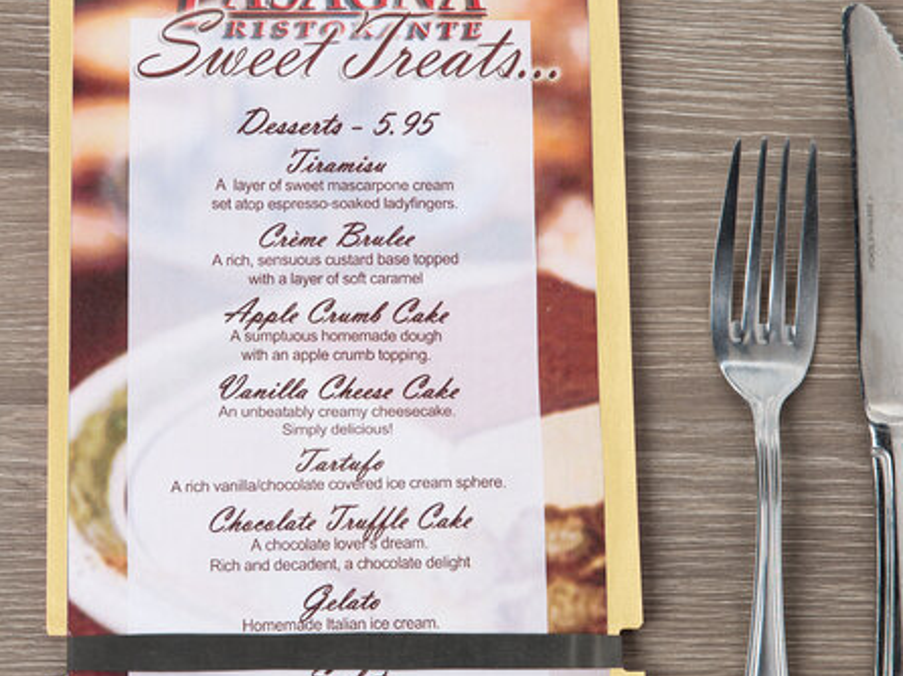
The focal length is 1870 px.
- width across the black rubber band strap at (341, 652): 0.3 inches
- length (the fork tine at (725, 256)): 2.1 inches
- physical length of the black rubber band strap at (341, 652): 5.6 inches
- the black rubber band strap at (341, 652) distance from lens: 19.1 inches
